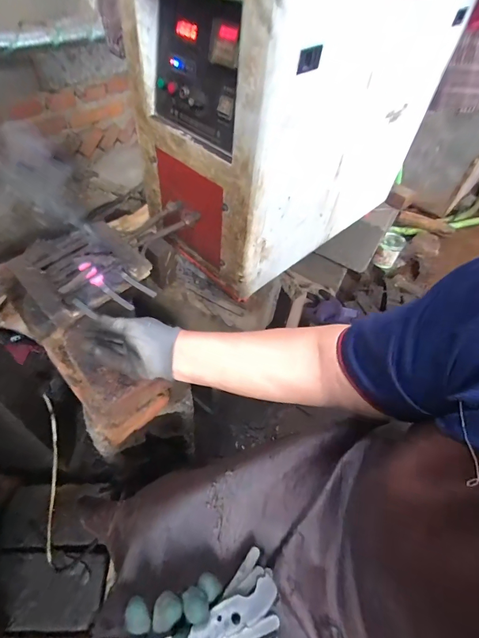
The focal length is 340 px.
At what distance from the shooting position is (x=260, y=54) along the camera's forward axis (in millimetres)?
362

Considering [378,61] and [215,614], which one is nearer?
[215,614]

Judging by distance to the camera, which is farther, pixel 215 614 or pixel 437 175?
pixel 437 175

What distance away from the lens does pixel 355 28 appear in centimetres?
48.2

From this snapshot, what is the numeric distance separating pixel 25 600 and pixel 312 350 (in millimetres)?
750

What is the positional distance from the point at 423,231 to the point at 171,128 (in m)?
1.323

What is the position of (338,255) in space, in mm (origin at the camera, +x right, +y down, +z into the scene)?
(298, -206, 1063)

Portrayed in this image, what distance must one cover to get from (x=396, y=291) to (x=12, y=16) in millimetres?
1536

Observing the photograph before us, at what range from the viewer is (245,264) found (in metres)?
0.612

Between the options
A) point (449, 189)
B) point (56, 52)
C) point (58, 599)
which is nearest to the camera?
point (58, 599)

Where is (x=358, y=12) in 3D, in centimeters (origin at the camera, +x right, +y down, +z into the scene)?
(16.5, -43.0, 44.0)

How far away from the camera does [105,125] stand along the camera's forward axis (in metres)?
1.216

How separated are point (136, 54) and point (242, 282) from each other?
1.456ft

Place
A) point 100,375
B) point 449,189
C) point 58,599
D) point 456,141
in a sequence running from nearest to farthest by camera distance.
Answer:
1. point 100,375
2. point 58,599
3. point 456,141
4. point 449,189

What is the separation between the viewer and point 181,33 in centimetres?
46.1

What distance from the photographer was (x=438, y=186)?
1492 mm

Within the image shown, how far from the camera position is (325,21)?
431mm

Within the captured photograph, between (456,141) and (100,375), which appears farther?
(456,141)

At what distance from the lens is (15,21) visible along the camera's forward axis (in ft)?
2.974

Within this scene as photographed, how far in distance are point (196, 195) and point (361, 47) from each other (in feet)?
1.234

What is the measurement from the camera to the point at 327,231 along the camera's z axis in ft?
2.561

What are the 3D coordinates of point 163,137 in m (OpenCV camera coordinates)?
(-0.142, -0.338, 0.581)

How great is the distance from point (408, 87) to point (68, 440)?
1.156 m
